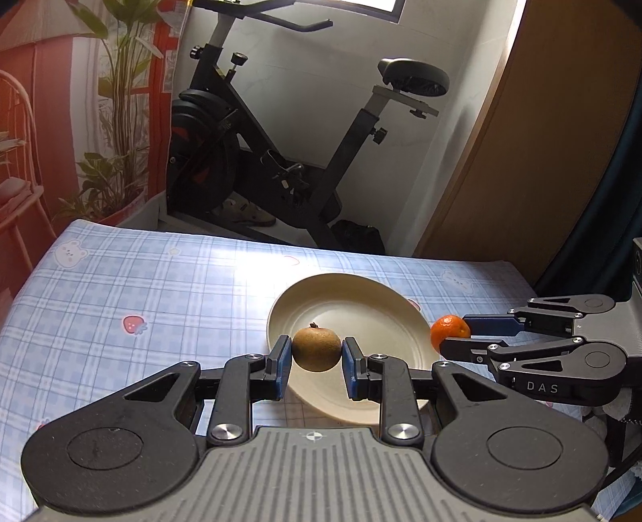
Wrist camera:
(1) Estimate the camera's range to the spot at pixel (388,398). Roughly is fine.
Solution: 7 centimetres.
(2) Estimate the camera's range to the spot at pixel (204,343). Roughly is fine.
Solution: 25 centimetres.
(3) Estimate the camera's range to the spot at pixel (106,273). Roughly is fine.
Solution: 28 centimetres.
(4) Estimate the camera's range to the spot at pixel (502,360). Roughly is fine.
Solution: 17 centimetres.
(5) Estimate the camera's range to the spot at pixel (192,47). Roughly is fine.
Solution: 75 centimetres.
